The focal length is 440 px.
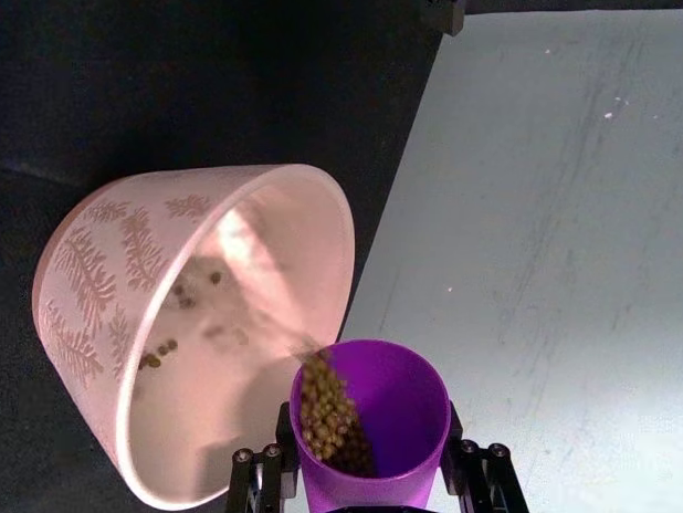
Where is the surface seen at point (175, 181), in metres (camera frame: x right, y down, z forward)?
(-0.059, -0.026, 0.153)

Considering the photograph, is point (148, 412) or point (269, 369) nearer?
point (148, 412)

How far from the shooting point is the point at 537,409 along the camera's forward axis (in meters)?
0.646

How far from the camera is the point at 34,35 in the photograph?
0.141 m

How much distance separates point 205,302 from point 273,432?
2.96 inches

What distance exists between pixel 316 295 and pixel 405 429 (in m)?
0.086

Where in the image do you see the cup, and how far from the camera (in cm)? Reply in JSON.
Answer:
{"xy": [409, 411], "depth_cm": 16.4}

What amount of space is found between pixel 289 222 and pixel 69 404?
0.130m

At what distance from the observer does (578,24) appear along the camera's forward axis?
0.688 metres

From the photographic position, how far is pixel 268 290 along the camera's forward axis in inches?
9.31

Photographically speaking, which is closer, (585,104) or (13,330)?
(13,330)

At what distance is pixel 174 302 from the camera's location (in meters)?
0.212

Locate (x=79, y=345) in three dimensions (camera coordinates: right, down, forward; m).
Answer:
(-0.081, 0.027, 0.132)

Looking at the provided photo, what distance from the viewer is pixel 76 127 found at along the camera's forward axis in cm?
16.0

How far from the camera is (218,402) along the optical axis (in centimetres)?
20.9

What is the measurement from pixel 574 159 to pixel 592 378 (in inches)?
12.87

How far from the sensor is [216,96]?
8.45 inches

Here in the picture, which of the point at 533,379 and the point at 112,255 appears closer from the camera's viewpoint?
the point at 112,255
